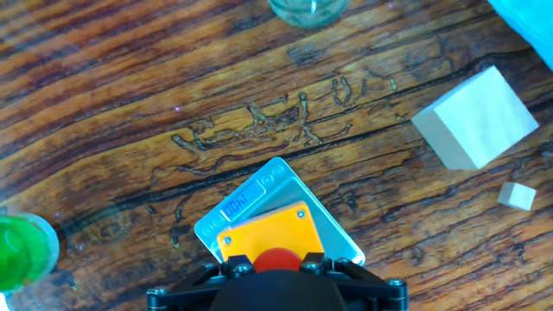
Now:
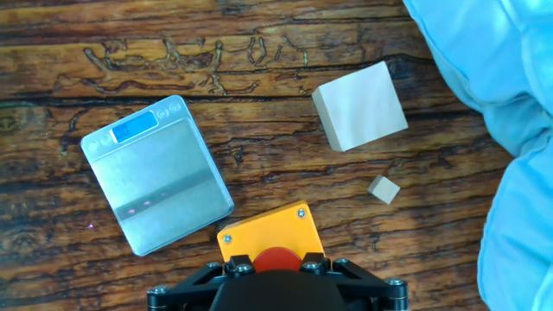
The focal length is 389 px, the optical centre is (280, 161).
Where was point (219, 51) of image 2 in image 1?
[304, 102]
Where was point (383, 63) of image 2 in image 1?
[492, 68]
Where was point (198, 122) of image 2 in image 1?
[302, 178]
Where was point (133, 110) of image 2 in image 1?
[235, 183]
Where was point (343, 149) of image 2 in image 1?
[478, 166]
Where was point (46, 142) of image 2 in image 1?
[156, 239]
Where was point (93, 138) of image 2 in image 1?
[205, 222]
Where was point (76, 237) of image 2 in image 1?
out of view
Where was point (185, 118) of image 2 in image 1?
[291, 178]
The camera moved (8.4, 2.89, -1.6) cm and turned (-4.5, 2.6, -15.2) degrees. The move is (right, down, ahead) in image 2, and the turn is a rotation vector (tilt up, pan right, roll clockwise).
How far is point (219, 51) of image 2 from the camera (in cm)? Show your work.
Same point in image 1: (304, 102)
Lens distortion: small
Without the rotation = (304, 102) rotated by (4.5, -2.6, 15.2) degrees = (306, 77)
Disparity in x = 306 - 219 = 87 px
Pixels from centre = 306 - 280 = 26 px
Depth = (focal length * move right - pixels from centre * move ahead) / disparity = (389 * 8.4 - 26 * (-1.6)) / 87 = (3267.6 - (-41.6)) / 87 = 3309.2 / 87 = 38.0 cm
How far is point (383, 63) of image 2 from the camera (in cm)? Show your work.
Same point in image 1: (492, 68)
Lens distortion: small
Without the rotation = (492, 68) rotated by (4.5, -2.6, 15.2) degrees = (494, 95)
Disparity in x = 494 - 383 = 111 px
Pixels from centre = 494 - 280 = 214 px
Depth = (focal length * move right - pixels from centre * move ahead) / disparity = (389 * 8.4 - 214 * (-1.6)) / 111 = (3267.6 - (-342.4)) / 111 = 3610 / 111 = 32.5 cm
